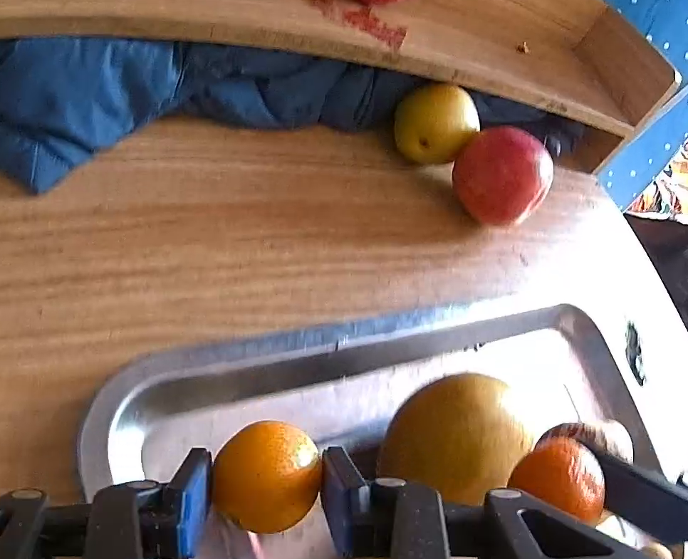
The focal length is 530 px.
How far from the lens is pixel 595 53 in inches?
17.41

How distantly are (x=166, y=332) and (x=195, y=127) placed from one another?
0.130 metres

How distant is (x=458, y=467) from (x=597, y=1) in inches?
17.86

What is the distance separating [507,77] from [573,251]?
134 millimetres

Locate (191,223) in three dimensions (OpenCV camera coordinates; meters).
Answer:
(-0.070, -0.027, 0.237)

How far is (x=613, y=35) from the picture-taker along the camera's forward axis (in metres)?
0.419

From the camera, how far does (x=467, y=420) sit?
17.9cm

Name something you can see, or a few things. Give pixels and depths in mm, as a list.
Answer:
- steel tray [134, 403]: 166 mm
- yellow pear [436, 122]: 306 mm
- red apple [501, 175]: 290 mm
- large yellow-green fruit [458, 435]: 177 mm
- dark blue cloth [120, 90]: 227 mm
- wooden shelf [13, 4]: 181 mm

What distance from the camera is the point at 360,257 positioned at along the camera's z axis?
27.0 centimetres

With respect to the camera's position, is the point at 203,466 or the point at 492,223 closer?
the point at 203,466

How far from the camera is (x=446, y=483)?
175mm

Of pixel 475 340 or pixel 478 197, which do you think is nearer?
pixel 475 340

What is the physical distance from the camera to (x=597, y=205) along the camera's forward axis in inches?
17.15

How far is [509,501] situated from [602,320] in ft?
0.956

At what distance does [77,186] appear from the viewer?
0.726ft

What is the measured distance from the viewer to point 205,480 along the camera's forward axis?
12.0 centimetres

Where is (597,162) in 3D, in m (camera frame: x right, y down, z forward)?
(0.245, -0.115, 0.458)

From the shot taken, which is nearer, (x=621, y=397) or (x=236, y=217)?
(x=236, y=217)
